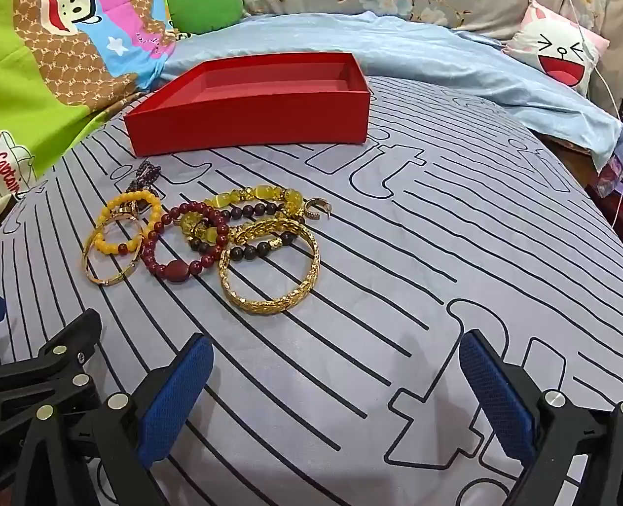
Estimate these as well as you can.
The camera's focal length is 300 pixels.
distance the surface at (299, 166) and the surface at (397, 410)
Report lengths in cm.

19.4cm.

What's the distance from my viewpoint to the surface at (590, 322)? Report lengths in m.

0.128m.

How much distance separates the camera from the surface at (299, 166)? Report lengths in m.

0.243m.

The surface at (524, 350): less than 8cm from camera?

No.

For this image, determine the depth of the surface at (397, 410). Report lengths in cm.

11.4cm.

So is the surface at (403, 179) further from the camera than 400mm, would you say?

No.

